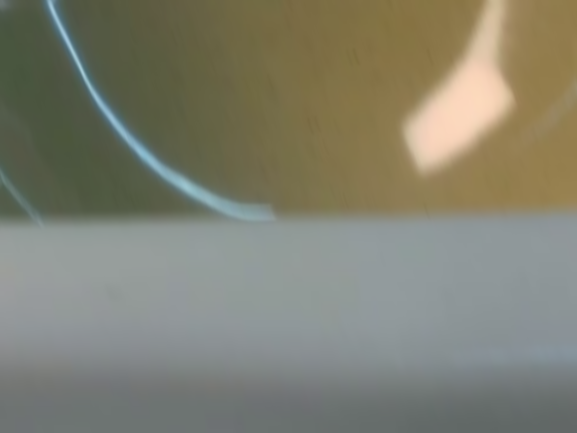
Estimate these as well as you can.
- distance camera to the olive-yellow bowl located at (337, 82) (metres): 0.382
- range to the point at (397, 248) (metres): 0.140
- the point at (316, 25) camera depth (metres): 0.384
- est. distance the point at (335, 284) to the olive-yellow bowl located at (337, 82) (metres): 0.253
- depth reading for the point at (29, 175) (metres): 0.310
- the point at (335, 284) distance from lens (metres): 0.135
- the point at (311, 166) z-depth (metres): 0.375
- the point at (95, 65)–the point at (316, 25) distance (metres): 0.081
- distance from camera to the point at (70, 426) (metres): 0.130
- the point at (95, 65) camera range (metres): 0.352
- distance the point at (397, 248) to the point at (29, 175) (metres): 0.192
